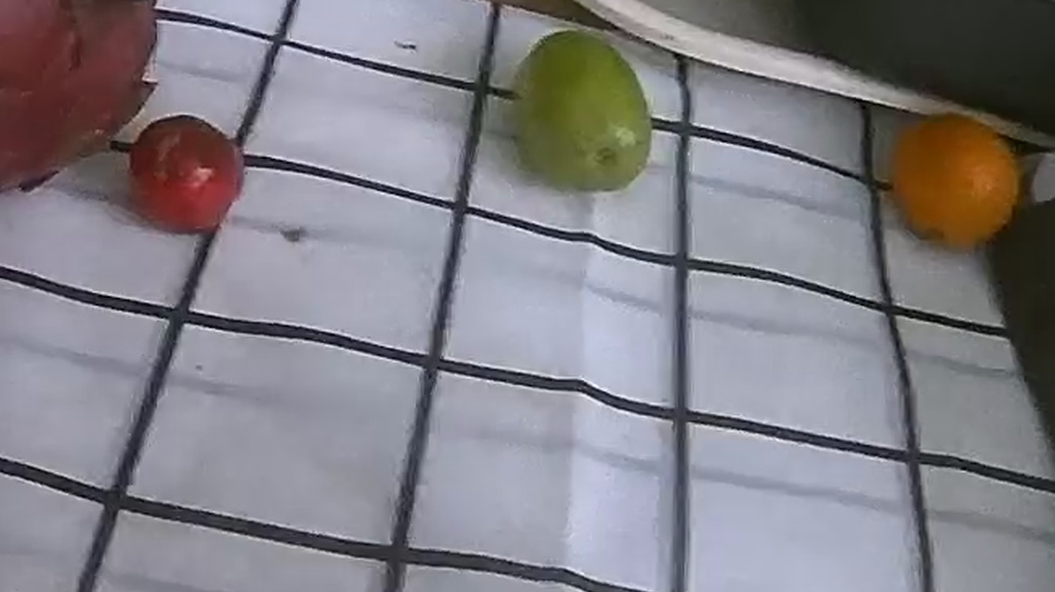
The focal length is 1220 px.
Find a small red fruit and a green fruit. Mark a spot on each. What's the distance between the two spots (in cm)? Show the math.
Small red fruit: pixel (186, 172), depth ≈ 21.7 cm
Green fruit: pixel (583, 110), depth ≈ 23.7 cm
Gap across the image ≈ 7.6 cm
Depth gap = 23.7 - 21.7 = 2.0 cm
Straight-line distance = √(gap across the image² + depth gap²) = √(7.6² + 2.0²) = 7.9 cm
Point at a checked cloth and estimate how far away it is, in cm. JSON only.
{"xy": [321, 422], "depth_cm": 20.3}
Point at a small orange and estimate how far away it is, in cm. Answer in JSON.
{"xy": [955, 180], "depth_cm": 24.7}
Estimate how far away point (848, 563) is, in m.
0.201
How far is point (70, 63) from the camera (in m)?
0.195
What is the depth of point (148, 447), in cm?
19.5
